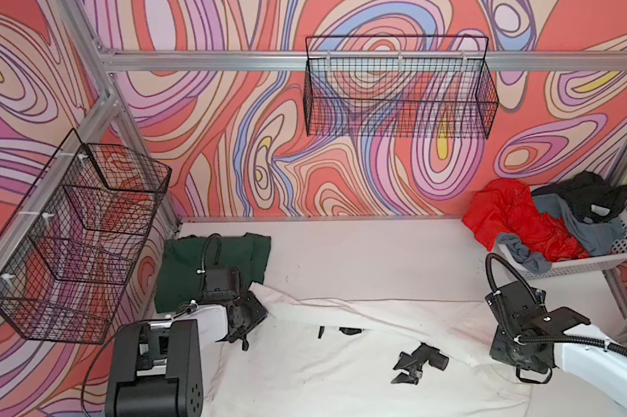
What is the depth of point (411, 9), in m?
0.888
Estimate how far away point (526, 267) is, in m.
1.002
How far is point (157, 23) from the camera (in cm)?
89.0
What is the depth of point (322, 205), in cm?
126.4
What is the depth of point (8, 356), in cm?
69.8
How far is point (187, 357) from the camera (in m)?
0.519
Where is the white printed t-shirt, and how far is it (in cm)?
(405, 381), 92.7 cm
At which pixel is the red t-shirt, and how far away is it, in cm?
(493, 209), 109.4 cm
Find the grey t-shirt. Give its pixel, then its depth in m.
(591, 235), 1.089 m
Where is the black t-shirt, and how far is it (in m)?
(588, 192), 1.141 m
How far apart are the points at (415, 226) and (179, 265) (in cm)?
64.1
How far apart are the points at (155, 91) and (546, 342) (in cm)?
95.7
